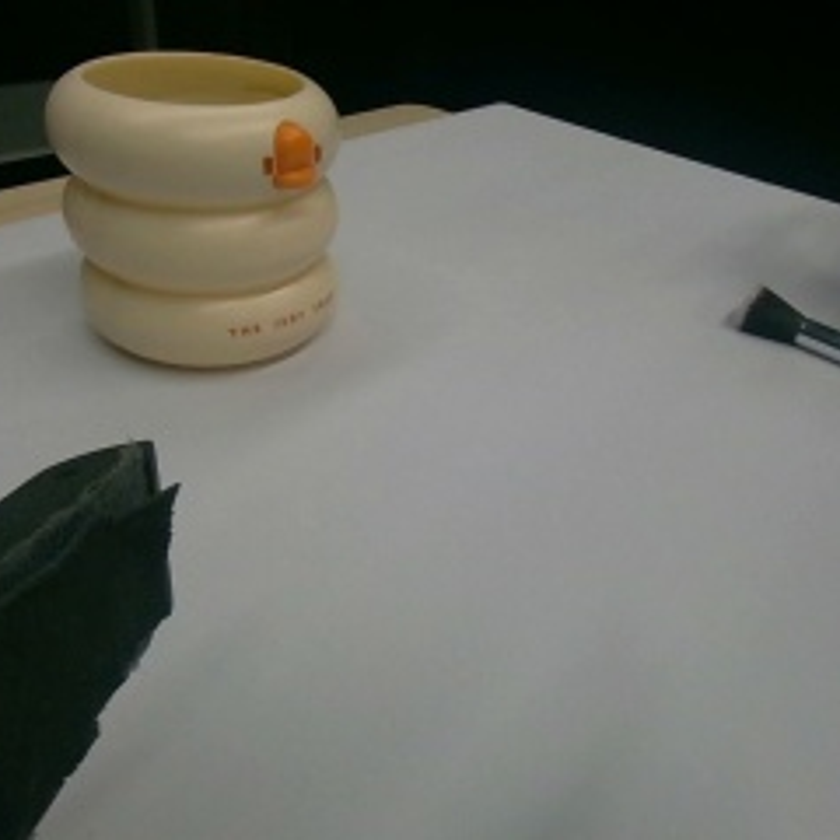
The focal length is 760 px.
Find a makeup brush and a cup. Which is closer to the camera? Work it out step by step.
Makeup brush: pixel (768, 316), depth: about 37.9 cm
Cup: pixel (194, 134), depth: about 24.7 cm
Comparison: 24.7 < 37.9
Closer: cup
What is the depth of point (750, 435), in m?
0.314
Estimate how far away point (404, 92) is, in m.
1.447
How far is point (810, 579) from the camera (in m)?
0.251
